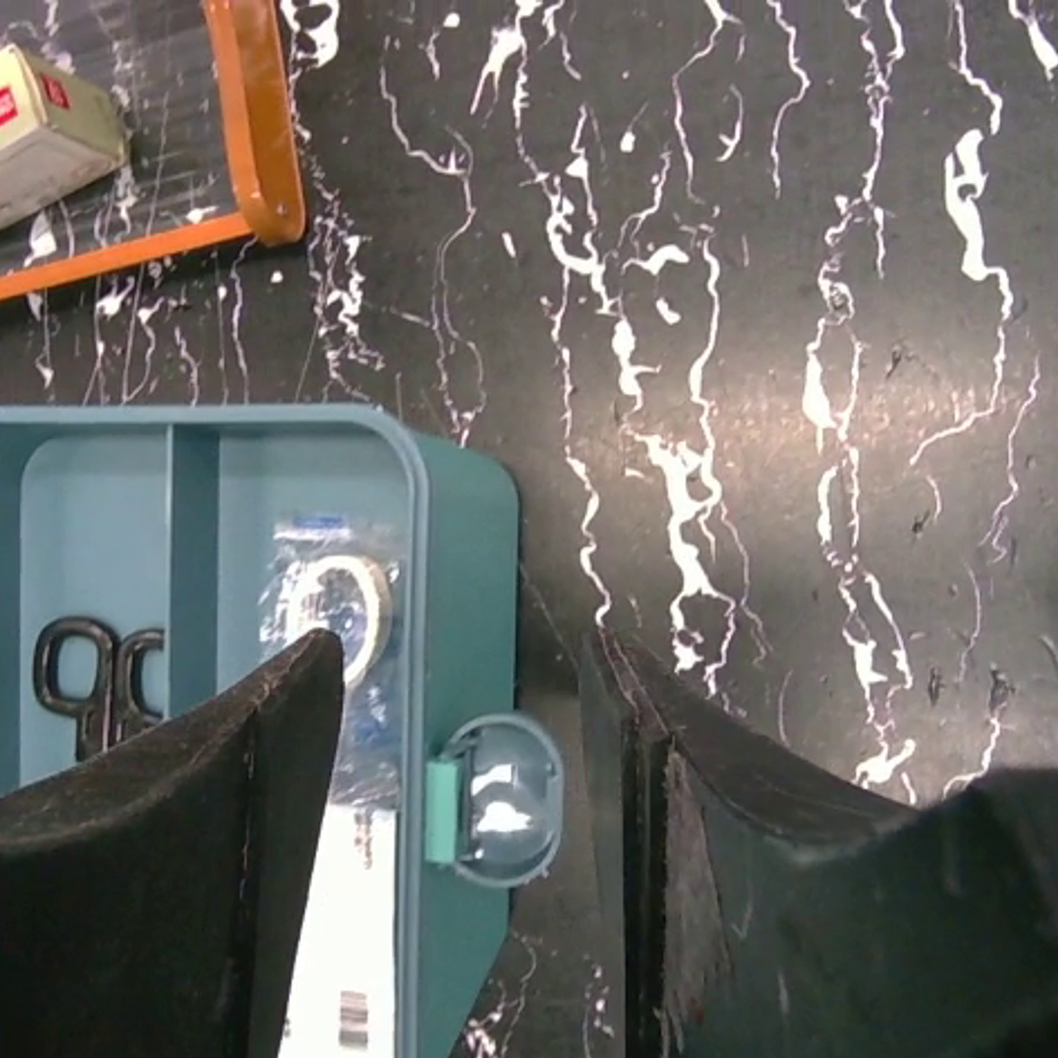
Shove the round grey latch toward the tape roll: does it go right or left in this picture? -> left
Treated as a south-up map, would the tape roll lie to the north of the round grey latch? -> no
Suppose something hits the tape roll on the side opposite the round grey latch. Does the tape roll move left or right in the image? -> right
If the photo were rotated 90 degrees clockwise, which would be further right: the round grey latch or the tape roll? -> the tape roll
